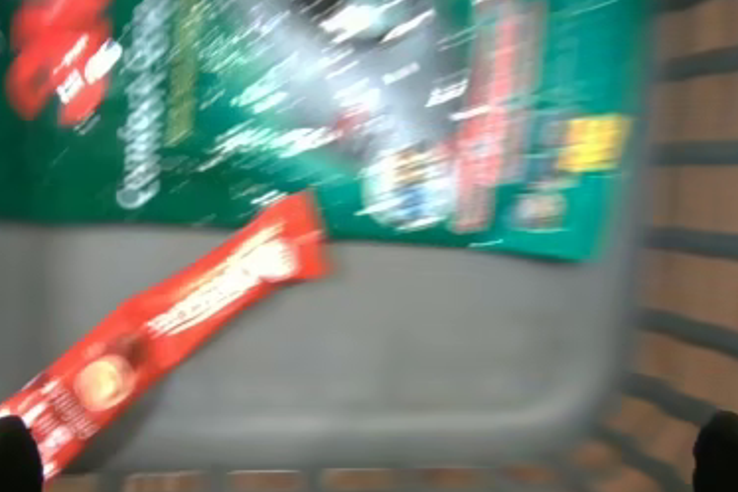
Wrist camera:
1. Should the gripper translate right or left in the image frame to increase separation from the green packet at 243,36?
Right.
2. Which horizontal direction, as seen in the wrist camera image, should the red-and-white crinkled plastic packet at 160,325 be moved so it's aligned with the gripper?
Right.
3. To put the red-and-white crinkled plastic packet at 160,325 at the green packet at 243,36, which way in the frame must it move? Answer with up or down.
Up.
